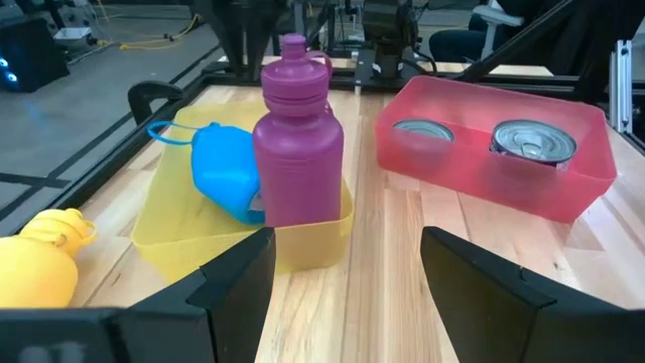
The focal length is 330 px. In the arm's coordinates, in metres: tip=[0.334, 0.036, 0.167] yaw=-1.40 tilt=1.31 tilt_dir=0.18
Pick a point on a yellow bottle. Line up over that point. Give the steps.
Yellow bottle: at (38, 272)
Spot straight below the gripper: below the picture
Gap right in the picture ≈ -0.239 m
Gap up in the picture ≈ 0.088 m
Picture right, in the arm's axes = (cos(yaw), sin(yaw)) = (cos(-1.40), sin(-1.40)) = (0.170, -0.985)
Picture up, in the arm's axes = (-sin(yaw), cos(yaw)) = (0.985, 0.170)
Move = gap right × picture right + gap up × picture up = -0.239 × (0.170, -0.985) + 0.088 × (0.985, 0.170) = (0.046, 0.250) m
Target = tip + move = (0.334, 0.036) + (0.046, 0.250) = (0.380, 0.286) m
Length of the move = √(0.046² + 0.250²) = 0.254 m
Already lined up (within 0.02 m)? 0.254 ≥ 0.02, so no
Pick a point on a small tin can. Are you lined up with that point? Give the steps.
Small tin can: at (525, 139)
Spot straight below the gripper: below the picture
Gap right in the picture ≈ 0.217 m
Gap up in the picture ≈ 0.257 m
Picture right, in the arm's axes = (cos(yaw), sin(yaw)) = (cos(-1.40), sin(-1.40)) = (0.170, -0.985)
Picture up, in the arm's axes = (-sin(yaw), cos(yaw)) = (0.985, 0.170)
Move = gap right × picture right + gap up × picture up = 0.217 × (0.170, -0.985) + 0.257 × (0.985, 0.170) = (0.290, -0.170) m
Target = tip + move = (0.334, 0.036) + (0.290, -0.170) = (0.624, -0.134) m
Length of the move = √(0.290² + (-0.170)²) = 0.336 m
Lined up (within 0.02 m)? 0.336 ≥ 0.02, so no
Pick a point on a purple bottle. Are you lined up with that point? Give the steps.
Purple bottle: at (298, 130)
Spot straight below the gripper: below the picture
Gap right in the picture ≈ -0.029 m
Gap up in the picture ≈ 0.136 m
Picture right, in the arm's axes = (cos(yaw), sin(yaw)) = (cos(-1.40), sin(-1.40)) = (0.170, -0.985)
Picture up, in the arm's axes = (-sin(yaw), cos(yaw)) = (0.985, 0.170)
Move = gap right × picture right + gap up × picture up = -0.029 × (0.170, -0.985) + 0.136 × (0.985, 0.170) = (0.129, 0.052) m
Target = tip + move = (0.334, 0.036) + (0.129, 0.052) = (0.463, 0.088) m
Length of the move = √(0.129² + 0.052²) = 0.139 m
Lined up (within 0.02 m)? 0.139 ≥ 0.02, so no
